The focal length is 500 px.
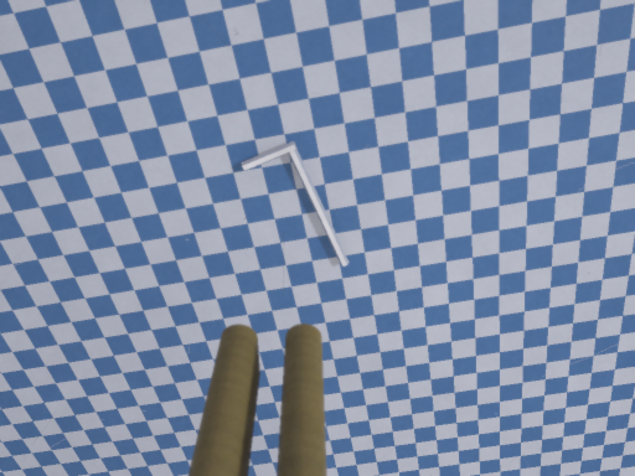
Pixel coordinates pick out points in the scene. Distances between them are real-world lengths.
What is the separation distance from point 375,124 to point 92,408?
0.190 metres

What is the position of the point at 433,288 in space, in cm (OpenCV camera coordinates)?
(4.9, 2.1, 21.4)

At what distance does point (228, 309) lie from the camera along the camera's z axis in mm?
217

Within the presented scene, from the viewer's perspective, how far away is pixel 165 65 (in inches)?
6.60

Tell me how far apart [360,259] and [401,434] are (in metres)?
0.108

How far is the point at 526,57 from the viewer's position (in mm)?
169

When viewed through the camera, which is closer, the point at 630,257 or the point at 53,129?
the point at 53,129

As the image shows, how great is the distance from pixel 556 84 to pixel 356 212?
8.3 centimetres

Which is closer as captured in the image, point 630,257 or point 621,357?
point 630,257

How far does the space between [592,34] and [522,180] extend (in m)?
0.053

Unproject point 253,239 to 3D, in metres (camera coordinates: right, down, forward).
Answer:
(-0.025, 0.001, 0.201)

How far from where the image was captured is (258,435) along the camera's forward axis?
0.840ft

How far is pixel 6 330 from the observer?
0.220m

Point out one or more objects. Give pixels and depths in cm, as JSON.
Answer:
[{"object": "hex key", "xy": [309, 190], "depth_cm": 18.7}]

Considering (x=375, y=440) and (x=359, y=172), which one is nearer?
(x=359, y=172)

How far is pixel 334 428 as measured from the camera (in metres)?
0.254

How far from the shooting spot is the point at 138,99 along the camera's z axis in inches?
6.81

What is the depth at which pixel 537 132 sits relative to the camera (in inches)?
7.15
